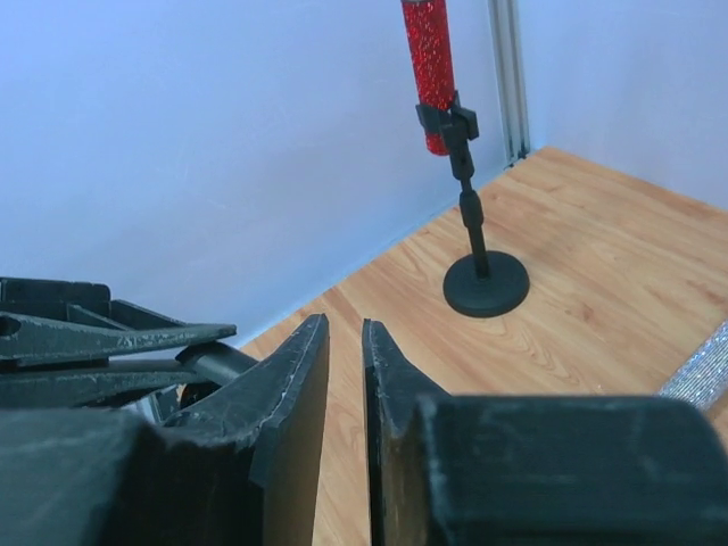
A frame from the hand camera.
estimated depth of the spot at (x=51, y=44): 48.0 cm.
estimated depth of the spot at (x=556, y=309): 58.4 cm.
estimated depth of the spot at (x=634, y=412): 3.3 cm.
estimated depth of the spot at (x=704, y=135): 58.6 cm.
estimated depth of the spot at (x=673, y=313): 53.5 cm.
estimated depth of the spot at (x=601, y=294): 58.1 cm.
